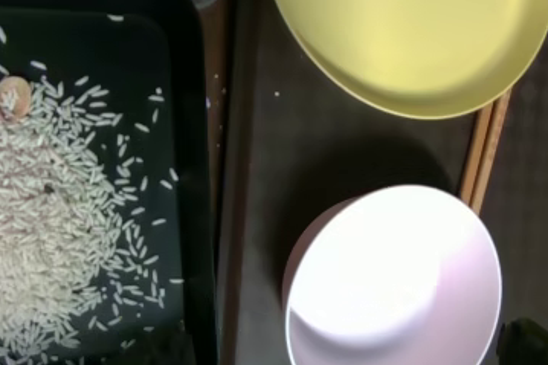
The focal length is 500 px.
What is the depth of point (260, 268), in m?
0.258
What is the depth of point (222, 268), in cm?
25.0
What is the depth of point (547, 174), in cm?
33.3
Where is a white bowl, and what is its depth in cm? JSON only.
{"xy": [394, 274], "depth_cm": 28.5}
